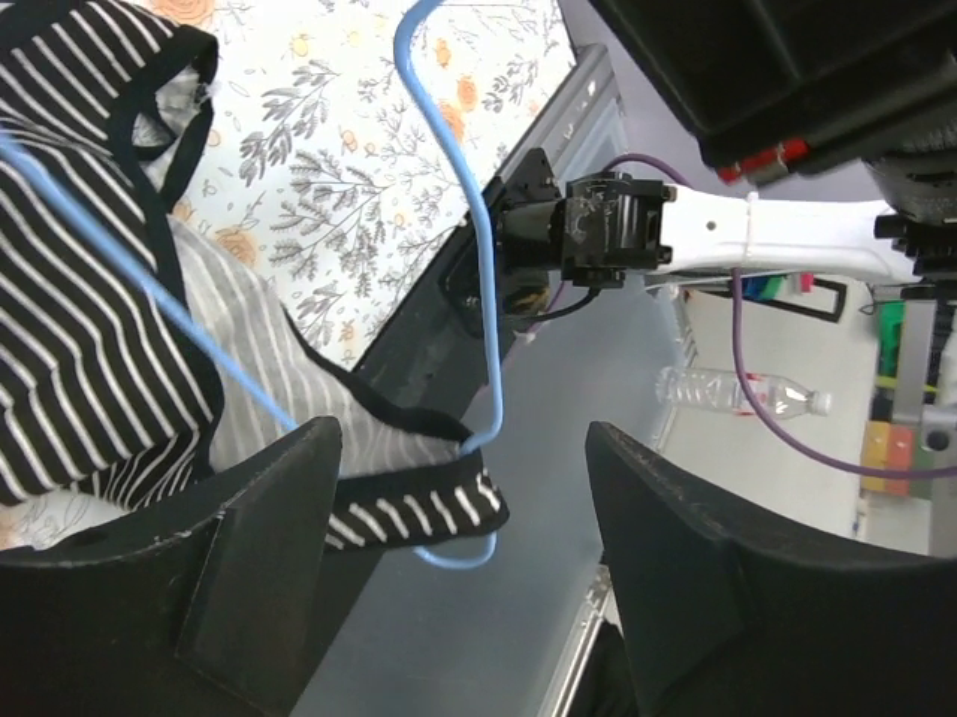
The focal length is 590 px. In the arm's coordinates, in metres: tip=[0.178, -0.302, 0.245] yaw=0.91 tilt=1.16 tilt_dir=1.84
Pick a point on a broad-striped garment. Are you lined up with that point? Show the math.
Broad-striped garment: at (121, 414)
Spot straight below the gripper: (135, 389)
Error right in the image: about -0.004 m
Error up in the image: about -0.011 m
Image right, in the arm's axes = (cos(yaw), sin(yaw)) = (cos(0.91), sin(0.91)) = (0.614, 0.790)
Image up, in the arm's axes = (-sin(yaw), cos(yaw)) = (-0.790, 0.614)
Move = error right * image right + error up * image up = -0.004 * (0.614, 0.790) + (-0.011) * (-0.790, 0.614) = (0.006, -0.010) m
New position = tip + move = (0.178, -0.302) + (0.006, -0.010) = (0.184, -0.312) m
Distance to move = sqrt(0.006^2 + (-0.010)^2) = 0.012 m
Lined up (within 0.02 m)? 0.012 < 0.02, so yes
